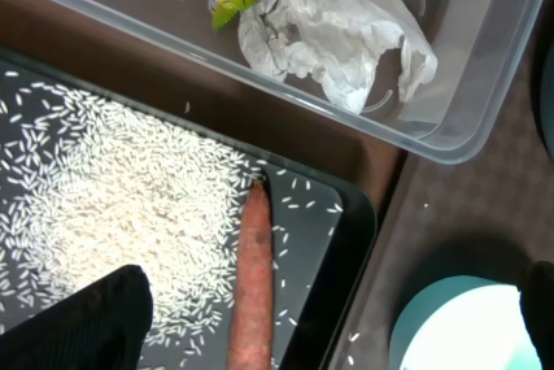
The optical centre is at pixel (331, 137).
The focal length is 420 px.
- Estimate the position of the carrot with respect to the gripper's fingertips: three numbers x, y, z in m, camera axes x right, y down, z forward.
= (-0.047, 0.086, 0.148)
